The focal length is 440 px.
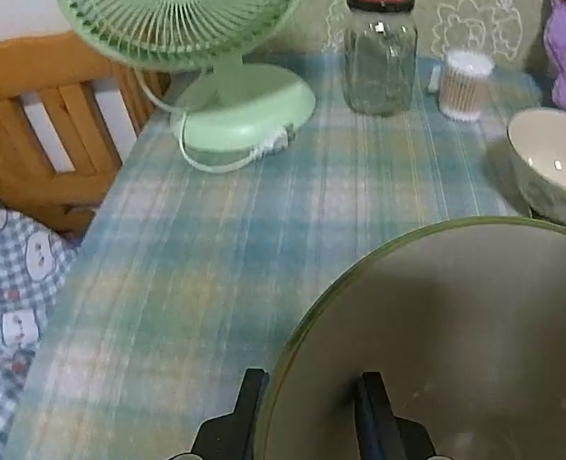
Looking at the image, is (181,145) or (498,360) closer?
(498,360)

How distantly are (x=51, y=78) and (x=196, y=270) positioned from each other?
472mm

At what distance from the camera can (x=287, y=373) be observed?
0.090m

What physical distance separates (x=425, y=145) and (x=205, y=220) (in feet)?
0.782

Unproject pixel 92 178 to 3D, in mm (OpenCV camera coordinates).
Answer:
(-360, -102, 769)

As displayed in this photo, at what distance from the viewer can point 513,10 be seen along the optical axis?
0.468m

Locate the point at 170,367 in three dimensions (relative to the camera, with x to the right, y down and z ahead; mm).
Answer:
(-83, 99, 300)

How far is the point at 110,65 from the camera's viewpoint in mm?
576

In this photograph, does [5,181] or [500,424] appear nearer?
[500,424]

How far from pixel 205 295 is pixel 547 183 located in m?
0.285

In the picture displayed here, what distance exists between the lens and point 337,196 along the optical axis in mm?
400

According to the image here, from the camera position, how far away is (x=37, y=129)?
2.318ft

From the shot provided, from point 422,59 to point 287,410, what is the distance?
570 mm

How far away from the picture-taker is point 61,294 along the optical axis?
35.5 centimetres

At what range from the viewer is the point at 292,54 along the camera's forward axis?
0.578 meters

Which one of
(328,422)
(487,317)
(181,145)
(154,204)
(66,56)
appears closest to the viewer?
(328,422)

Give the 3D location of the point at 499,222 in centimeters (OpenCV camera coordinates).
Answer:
(5.8, -0.3, 10.9)

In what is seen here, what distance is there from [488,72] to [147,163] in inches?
15.14

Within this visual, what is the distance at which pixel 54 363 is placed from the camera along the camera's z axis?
30.9 cm

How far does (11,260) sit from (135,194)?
18.40 inches

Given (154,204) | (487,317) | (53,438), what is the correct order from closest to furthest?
(487,317), (53,438), (154,204)

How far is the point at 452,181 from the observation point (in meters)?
0.401

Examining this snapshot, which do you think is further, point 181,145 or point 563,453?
point 181,145
